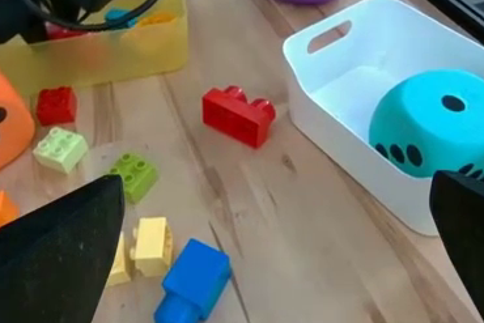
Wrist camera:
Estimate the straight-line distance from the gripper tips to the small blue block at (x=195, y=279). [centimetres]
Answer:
19.7
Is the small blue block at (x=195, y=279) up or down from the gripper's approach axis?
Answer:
down
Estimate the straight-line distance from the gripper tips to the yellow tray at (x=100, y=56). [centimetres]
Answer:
36.7
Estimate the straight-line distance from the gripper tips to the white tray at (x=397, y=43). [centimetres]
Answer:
36.7
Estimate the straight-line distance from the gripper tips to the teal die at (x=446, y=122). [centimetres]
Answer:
22.4
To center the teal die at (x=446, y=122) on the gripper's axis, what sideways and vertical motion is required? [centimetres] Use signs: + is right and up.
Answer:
(12.6, -4.6)
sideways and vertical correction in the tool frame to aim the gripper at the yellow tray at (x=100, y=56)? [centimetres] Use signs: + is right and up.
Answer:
(-16.1, -3.2)
